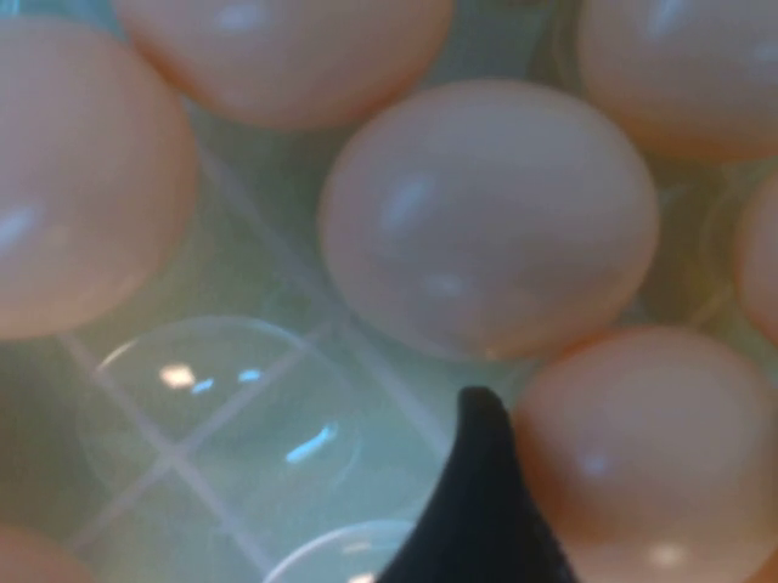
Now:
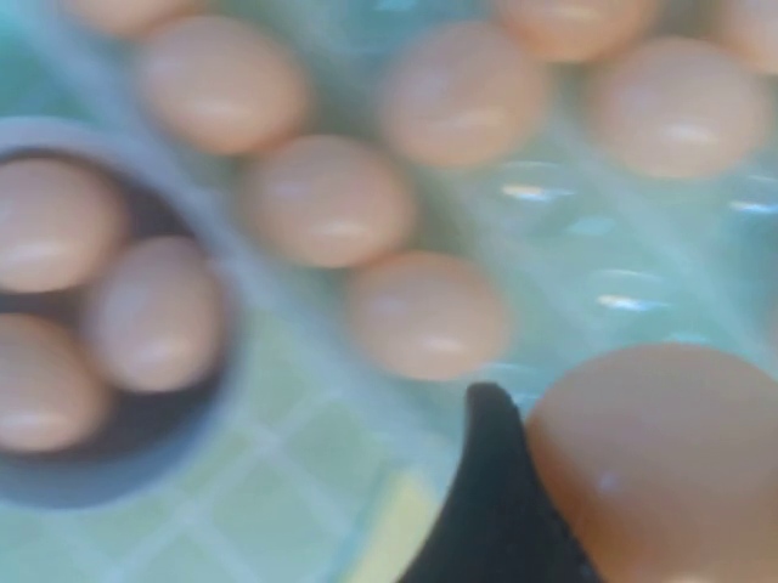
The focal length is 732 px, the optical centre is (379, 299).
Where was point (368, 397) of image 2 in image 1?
out of view
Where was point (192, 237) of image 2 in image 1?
out of view
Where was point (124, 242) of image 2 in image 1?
out of view
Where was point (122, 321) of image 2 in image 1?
out of view
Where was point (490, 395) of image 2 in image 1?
on the gripper
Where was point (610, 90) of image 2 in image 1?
[345, 206]
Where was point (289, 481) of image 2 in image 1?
out of view
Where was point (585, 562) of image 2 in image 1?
on the gripper
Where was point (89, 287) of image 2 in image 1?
out of view
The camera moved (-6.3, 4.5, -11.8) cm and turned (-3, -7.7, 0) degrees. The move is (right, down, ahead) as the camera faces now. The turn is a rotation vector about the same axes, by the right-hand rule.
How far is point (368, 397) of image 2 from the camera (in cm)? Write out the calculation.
Same point in image 1: out of view, so can't triangulate
Depth by eye ≈ 27.1 cm
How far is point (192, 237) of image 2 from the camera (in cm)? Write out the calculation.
Same point in image 1: out of view, so can't triangulate
Depth by eye ≈ 23.7 cm
